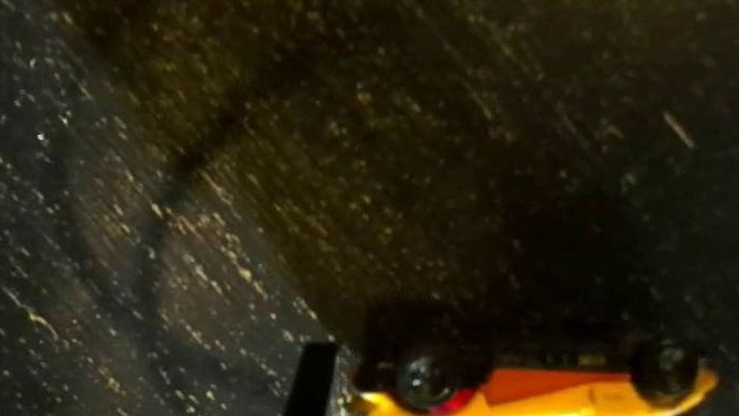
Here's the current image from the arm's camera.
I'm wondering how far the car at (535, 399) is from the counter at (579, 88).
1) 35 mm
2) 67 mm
2)
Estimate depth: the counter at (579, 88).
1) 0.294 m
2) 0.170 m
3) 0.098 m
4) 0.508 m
2)
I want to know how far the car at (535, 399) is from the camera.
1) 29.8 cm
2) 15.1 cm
2)
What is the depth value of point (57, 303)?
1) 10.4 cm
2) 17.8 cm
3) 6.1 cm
2)
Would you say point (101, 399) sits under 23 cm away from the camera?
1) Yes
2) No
1)
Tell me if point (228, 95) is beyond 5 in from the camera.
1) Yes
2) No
1)
